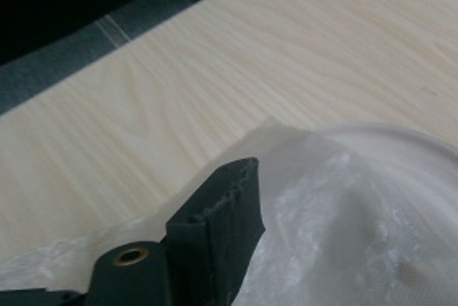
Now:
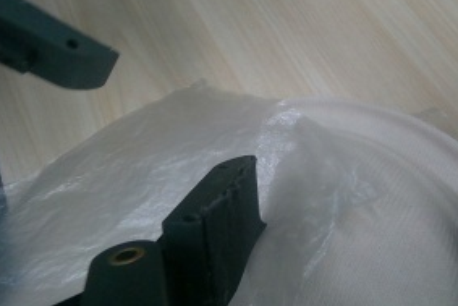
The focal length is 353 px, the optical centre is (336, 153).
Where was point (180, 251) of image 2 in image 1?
on the gripper
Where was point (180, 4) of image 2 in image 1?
out of view
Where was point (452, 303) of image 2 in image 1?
out of view
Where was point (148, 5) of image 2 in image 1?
out of view
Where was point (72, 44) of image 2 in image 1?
moved
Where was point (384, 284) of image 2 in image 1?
out of view
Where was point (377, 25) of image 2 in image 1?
out of view
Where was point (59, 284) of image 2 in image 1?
out of view
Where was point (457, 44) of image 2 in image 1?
out of view
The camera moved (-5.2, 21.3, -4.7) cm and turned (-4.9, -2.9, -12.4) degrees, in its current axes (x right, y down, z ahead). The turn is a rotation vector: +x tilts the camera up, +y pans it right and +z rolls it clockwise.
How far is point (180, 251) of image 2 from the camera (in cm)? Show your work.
Match in image 1: it moves with the camera, so can't triangulate
Depth by eye ≈ 6.8 cm
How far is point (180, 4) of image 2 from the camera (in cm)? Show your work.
Match in image 1: out of view, so can't triangulate
Depth by eye ≈ 19.5 cm
